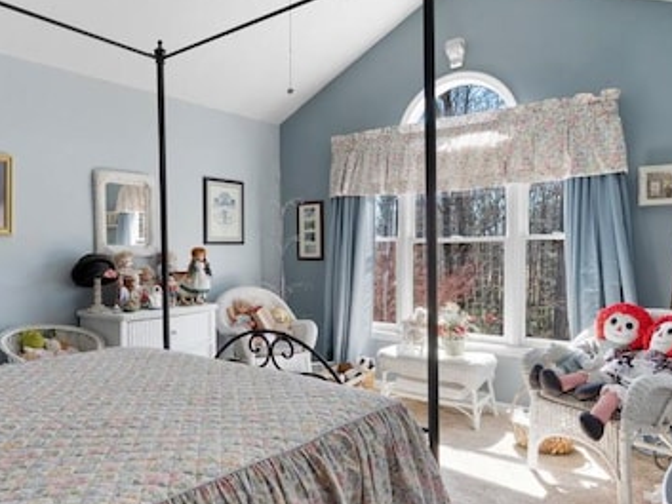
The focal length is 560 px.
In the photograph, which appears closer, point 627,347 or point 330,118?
point 627,347

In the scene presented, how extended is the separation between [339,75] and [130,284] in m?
2.71

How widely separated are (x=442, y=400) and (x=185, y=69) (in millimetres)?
3070

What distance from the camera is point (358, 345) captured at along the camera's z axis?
4.90 m

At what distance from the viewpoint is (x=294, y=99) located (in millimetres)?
5155

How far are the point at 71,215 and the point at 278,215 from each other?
2.23 m

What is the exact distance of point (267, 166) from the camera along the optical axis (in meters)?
5.30

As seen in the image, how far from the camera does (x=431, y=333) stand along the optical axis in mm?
1979

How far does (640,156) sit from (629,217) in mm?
385

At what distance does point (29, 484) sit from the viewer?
106cm

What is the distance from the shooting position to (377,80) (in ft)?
16.1

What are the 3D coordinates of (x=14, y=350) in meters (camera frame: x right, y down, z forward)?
(-1.93, 0.60, 3.06)

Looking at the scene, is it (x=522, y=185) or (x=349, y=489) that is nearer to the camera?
(x=349, y=489)

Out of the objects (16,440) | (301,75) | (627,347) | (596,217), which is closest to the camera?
(16,440)

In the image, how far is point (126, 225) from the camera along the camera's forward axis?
3.90 metres

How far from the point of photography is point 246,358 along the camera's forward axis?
397cm

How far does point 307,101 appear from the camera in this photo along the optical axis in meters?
5.28

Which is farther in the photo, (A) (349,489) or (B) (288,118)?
(B) (288,118)

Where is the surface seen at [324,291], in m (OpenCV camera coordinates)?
(-0.13, 0.36, 5.11)

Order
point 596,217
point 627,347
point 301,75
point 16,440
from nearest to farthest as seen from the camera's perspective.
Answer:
1. point 16,440
2. point 627,347
3. point 596,217
4. point 301,75

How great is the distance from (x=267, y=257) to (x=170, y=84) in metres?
1.90

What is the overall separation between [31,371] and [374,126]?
3.64 m

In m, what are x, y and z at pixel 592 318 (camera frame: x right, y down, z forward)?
(1.61, 0.43, 3.93)
